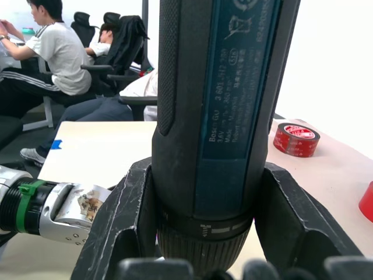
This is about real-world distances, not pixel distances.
* **pixel (98, 110) distance from pixel (52, 231):** 46in
* **pixel (275, 100) distance from pixel (143, 171):** 2in
* **the electric screwdriver located at (215, 117) distance from pixel (270, 174):** 1in
* **pixel (301, 129) distance from pixel (129, 193):** 25in
* **the electric screwdriver located at (215, 117) distance to camera:** 2in
* **front-most of pixel (275, 100), pixel (98, 110):** Pixel (275, 100)
